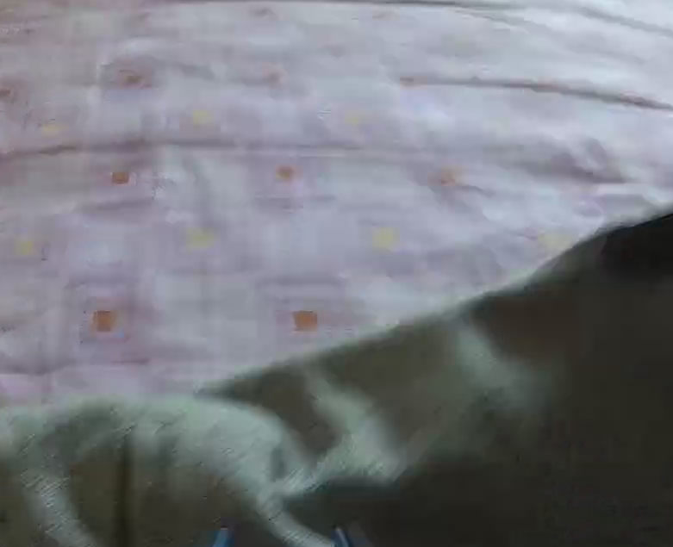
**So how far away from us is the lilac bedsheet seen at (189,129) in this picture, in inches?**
Somewhere near 13.1 inches.

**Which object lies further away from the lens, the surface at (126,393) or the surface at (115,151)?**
The surface at (115,151), I'd say.

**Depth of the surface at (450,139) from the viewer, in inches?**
Depth: 13.4 inches.

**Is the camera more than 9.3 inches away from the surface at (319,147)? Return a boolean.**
true

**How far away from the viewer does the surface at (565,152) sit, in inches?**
Around 13.6 inches.

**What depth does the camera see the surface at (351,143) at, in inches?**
13.1 inches.

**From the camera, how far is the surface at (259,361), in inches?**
Close to 9.7 inches.

